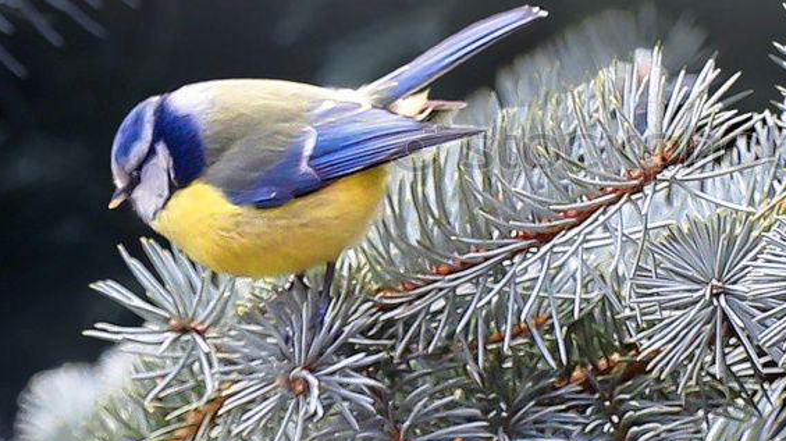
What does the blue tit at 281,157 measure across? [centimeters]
That'd be about 4.5 cm.

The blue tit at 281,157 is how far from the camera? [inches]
Roughly 16.3 in.

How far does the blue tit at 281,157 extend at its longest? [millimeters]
110 mm.

